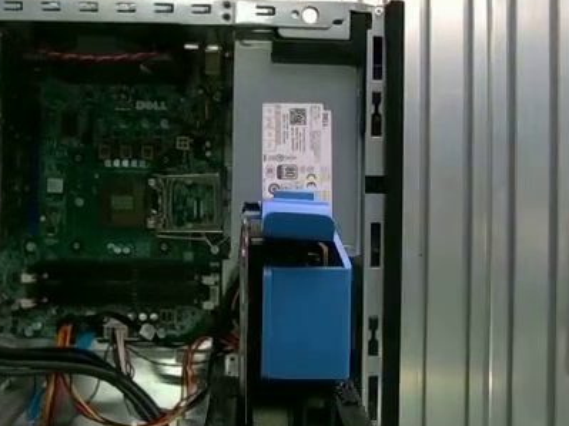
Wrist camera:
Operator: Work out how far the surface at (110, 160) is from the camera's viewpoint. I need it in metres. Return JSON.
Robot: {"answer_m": 0.466}
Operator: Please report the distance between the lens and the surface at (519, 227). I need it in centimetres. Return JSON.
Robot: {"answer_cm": 52.4}
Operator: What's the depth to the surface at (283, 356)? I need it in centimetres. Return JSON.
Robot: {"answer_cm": 13.1}
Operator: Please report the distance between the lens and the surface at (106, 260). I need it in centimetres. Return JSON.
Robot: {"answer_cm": 47.5}
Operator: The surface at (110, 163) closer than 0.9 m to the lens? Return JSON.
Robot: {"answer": true}
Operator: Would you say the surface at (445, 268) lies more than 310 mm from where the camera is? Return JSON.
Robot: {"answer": true}
